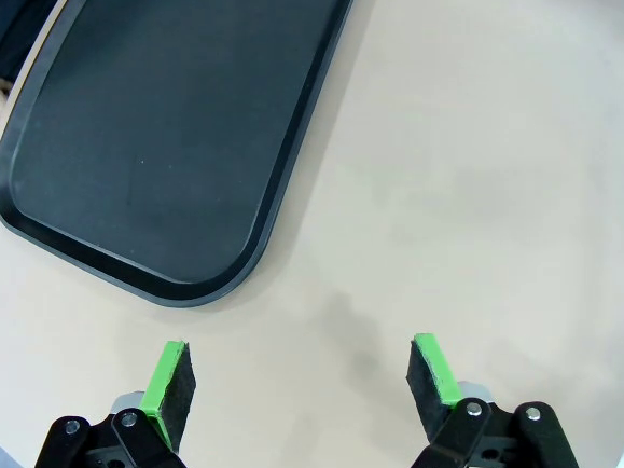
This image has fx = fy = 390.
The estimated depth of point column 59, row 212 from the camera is 25.5 cm.
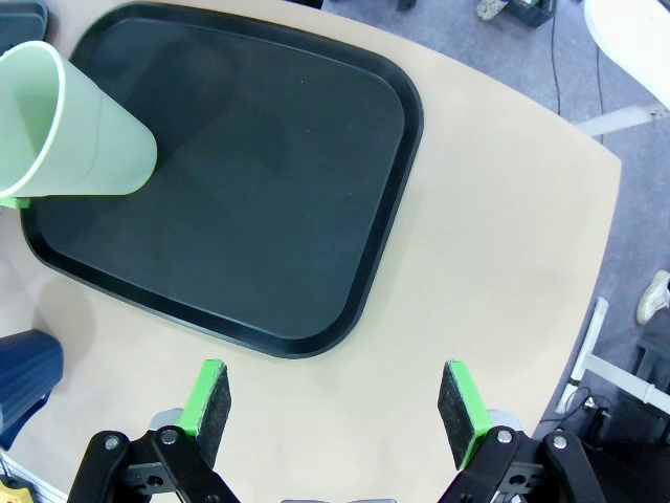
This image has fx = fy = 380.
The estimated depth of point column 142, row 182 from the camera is 29.3 cm.
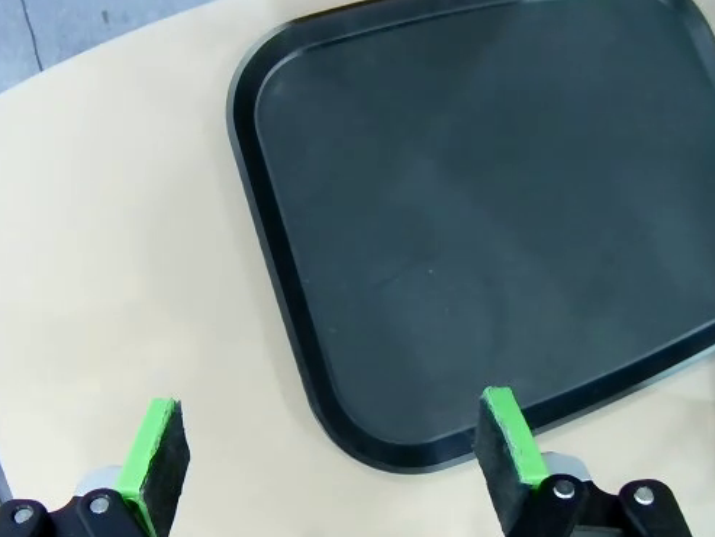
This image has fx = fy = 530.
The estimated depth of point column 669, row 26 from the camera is 30.5 cm.
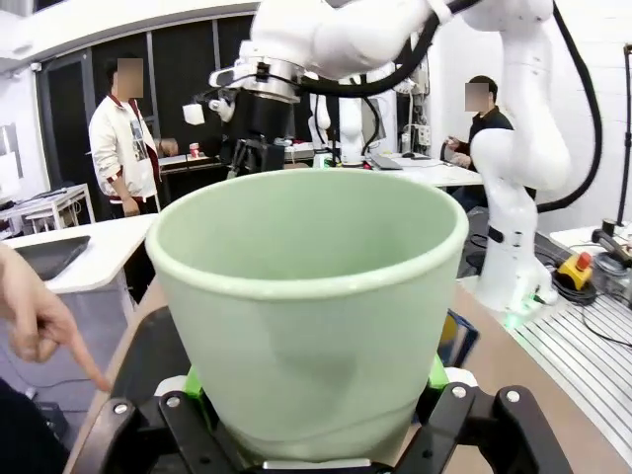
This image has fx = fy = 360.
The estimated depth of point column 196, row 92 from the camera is 410.5 cm.
